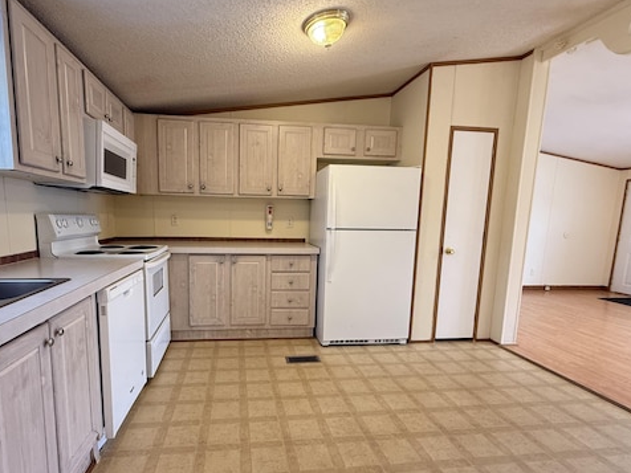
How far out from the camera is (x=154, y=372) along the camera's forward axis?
2.32 metres

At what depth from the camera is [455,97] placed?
332cm

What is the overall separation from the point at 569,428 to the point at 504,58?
2970 millimetres

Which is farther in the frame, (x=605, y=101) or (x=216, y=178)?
(x=605, y=101)

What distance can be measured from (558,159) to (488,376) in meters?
4.88

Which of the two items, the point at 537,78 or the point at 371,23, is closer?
the point at 371,23

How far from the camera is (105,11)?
1.77 meters

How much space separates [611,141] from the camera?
5262 mm

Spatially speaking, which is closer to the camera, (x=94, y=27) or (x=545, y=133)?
(x=94, y=27)

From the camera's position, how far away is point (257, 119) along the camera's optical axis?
12.0ft

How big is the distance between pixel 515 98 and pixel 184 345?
3.77 metres

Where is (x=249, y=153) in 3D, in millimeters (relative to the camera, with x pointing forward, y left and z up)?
(3439, 678, 819)

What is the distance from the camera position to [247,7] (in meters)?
1.98

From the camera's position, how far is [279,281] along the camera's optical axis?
128 inches

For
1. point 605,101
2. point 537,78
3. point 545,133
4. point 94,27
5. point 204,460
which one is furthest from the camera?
point 545,133

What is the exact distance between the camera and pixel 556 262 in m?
6.29

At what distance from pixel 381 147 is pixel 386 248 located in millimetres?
1152

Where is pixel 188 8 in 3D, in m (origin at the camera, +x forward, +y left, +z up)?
(1.89, 0.70, 1.22)

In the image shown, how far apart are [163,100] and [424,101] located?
238 cm

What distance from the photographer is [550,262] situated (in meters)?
6.26

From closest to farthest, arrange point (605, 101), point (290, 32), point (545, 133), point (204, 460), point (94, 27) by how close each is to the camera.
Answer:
point (204, 460)
point (94, 27)
point (290, 32)
point (605, 101)
point (545, 133)

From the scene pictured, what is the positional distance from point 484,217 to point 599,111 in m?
2.14

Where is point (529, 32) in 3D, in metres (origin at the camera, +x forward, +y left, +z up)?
(2.88, -1.56, 1.50)
